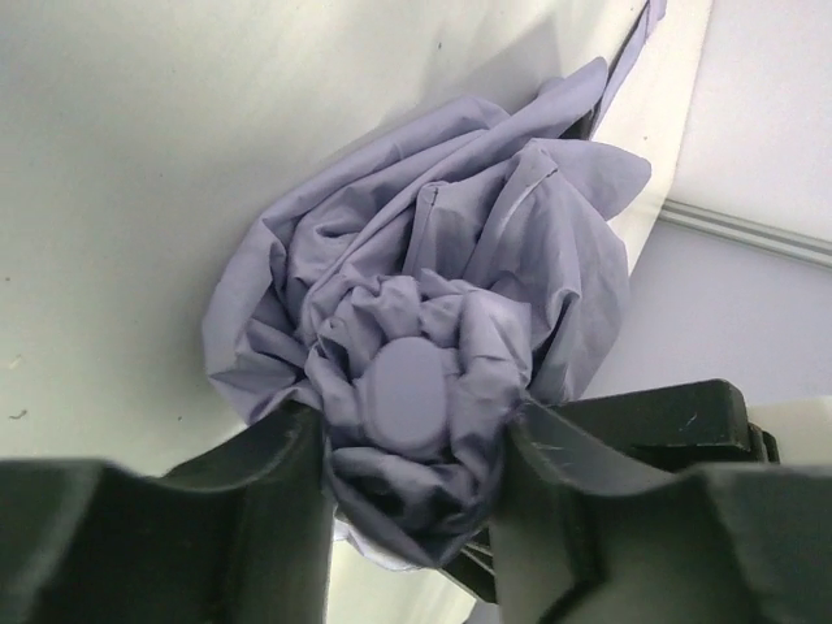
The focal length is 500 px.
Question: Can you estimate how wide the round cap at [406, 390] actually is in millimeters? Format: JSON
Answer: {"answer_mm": 18}

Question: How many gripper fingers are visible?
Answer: Two.

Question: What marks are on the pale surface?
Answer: It has small dark specks scattered over it.

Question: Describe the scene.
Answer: A bunched-up lavender-grey fabric item, which looks like a folded compact umbrella, lies on a pale surface. Dark, blurry gripper fingers are on either side of its near end. A black object sticks out beside the fabric on the right.

